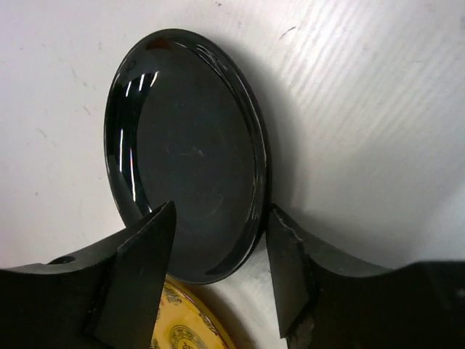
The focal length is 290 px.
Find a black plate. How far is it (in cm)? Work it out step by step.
Location: (186, 142)
Opposite edges: (169, 30), (205, 282)
Apparent span = sqrt((205 - 169)^2 + (282 - 30)^2) = 255 px
Actual span: about 13.2 cm
Depth = focal length * actual span / apparent span = 290 * 13.2 / 255 = 15.0 cm
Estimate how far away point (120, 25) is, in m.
0.200
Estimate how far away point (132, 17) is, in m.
0.190
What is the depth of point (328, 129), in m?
0.119
